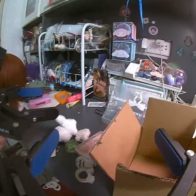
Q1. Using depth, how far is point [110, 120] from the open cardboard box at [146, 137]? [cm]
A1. 18

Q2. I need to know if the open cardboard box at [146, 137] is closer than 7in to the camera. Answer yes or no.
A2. no

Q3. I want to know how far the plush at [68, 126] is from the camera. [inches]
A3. 13

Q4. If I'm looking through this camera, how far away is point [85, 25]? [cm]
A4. 38

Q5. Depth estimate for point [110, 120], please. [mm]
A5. 411

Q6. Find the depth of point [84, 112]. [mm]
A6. 489

